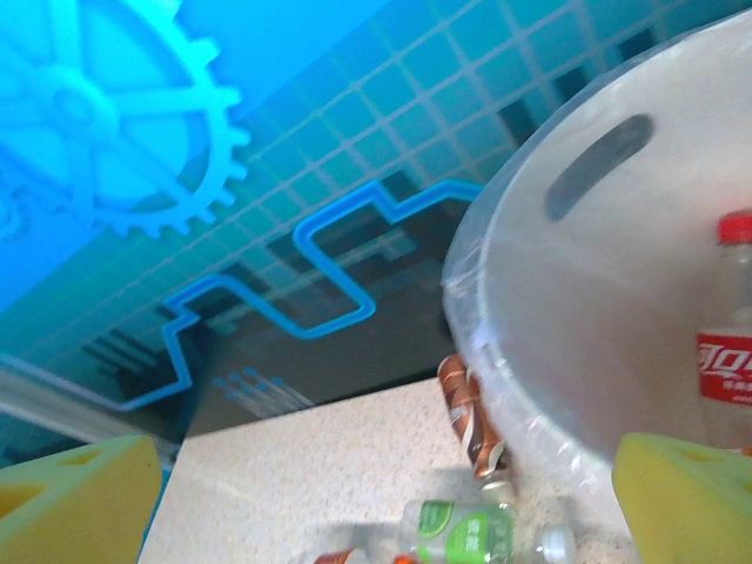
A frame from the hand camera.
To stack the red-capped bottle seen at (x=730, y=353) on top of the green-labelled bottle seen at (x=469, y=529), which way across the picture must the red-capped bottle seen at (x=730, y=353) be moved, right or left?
left
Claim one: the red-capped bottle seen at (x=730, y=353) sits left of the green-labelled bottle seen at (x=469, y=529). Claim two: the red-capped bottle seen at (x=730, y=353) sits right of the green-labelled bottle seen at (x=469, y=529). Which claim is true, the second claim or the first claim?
the second claim
